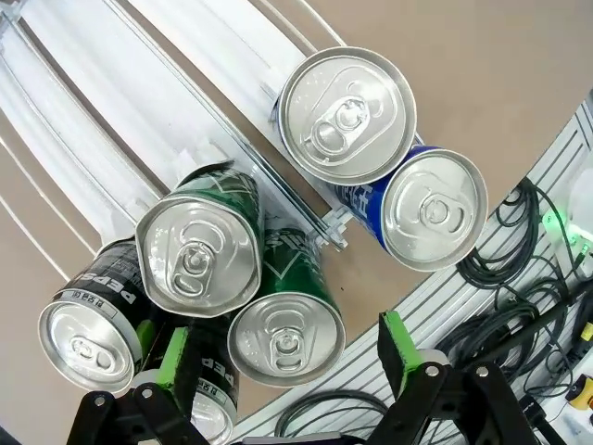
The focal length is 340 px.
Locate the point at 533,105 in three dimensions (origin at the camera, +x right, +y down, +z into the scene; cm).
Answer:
(23.8, -12.1, 25.9)

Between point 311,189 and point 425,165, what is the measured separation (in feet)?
0.465

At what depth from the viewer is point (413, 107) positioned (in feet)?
0.369

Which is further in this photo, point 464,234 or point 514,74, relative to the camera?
point 514,74

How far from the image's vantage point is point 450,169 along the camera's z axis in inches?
4.90

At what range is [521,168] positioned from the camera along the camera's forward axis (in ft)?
0.904

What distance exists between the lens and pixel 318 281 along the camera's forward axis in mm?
149

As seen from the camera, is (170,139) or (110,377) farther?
(170,139)

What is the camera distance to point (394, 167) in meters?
0.118

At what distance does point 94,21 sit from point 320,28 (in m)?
0.185

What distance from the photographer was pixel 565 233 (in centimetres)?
40.5

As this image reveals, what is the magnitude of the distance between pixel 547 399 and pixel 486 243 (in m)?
0.462

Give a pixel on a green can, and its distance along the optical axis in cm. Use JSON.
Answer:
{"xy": [284, 337], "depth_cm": 13.5}

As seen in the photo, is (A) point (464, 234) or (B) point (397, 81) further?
(A) point (464, 234)

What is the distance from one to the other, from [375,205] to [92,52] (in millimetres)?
248

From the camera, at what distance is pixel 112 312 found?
0.126m

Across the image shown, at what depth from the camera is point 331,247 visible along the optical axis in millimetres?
280

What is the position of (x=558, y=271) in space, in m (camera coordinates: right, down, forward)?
(0.492, 0.084, 0.485)
